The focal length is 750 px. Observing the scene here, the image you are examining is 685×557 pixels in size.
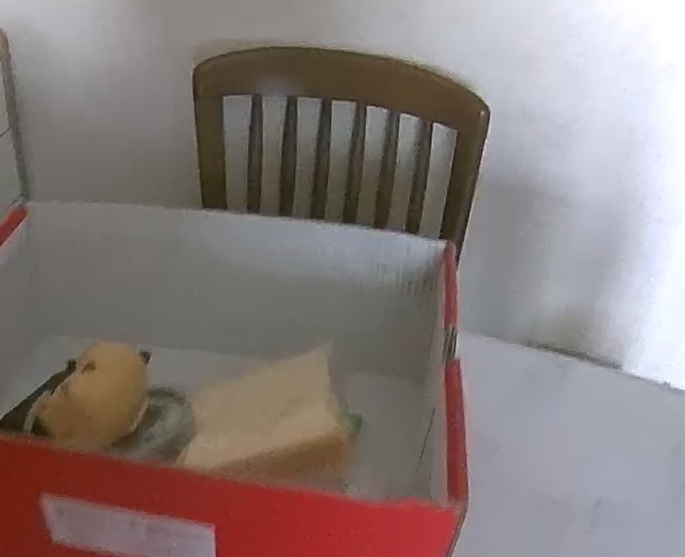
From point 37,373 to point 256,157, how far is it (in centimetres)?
77.6

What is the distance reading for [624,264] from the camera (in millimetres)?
1245

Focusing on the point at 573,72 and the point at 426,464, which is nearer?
the point at 426,464

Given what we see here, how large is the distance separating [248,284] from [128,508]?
206 millimetres

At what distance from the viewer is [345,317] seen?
18.75 inches

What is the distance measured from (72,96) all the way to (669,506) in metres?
1.10

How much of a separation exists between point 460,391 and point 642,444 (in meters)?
0.22

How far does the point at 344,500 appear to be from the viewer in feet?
0.88

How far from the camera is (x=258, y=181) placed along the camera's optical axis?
1.21 metres

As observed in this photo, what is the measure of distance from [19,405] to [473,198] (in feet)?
3.06

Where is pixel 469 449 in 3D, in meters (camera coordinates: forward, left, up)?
(0.449, -0.080, -0.102)

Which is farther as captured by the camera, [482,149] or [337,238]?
[482,149]

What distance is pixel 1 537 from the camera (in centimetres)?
31.6

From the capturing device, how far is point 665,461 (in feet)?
1.51

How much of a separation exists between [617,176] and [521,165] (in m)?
0.16

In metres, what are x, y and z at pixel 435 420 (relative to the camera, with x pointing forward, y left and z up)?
(0.370, -0.048, -0.069)

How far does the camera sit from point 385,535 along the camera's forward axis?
0.914ft

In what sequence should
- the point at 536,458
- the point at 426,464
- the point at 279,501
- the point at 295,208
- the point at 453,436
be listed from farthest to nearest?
the point at 295,208, the point at 536,458, the point at 426,464, the point at 453,436, the point at 279,501

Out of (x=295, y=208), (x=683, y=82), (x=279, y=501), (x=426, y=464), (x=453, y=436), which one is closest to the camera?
(x=279, y=501)

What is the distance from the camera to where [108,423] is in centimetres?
36.8

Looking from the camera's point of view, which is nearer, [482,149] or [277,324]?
[277,324]

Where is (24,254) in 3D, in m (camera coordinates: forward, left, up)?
(0.459, 0.205, 0.021)

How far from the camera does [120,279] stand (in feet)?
1.56
